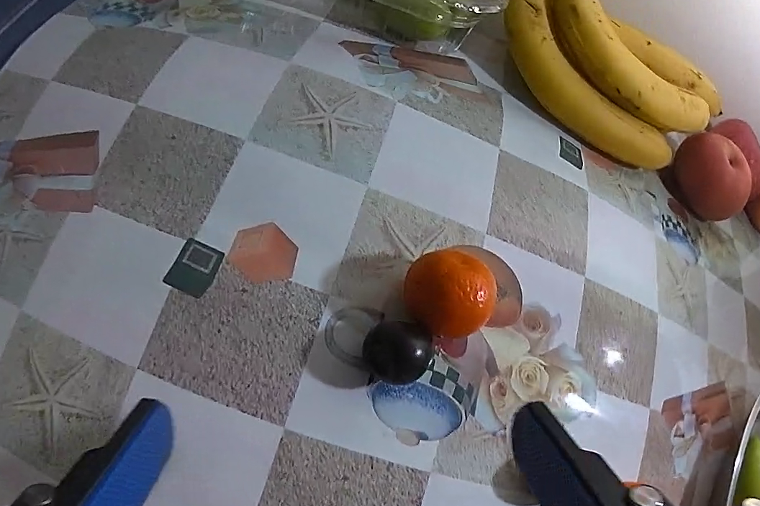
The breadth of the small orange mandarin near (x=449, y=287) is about 4.0 cm.
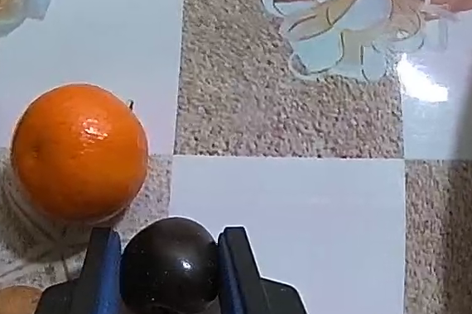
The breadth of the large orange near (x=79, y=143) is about 3.5 cm.
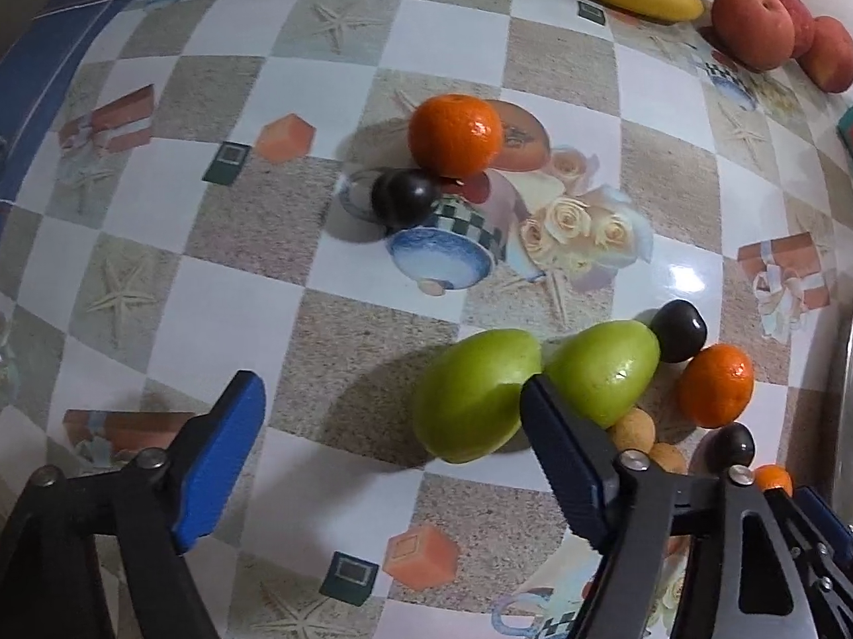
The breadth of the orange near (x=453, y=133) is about 3.9 cm.
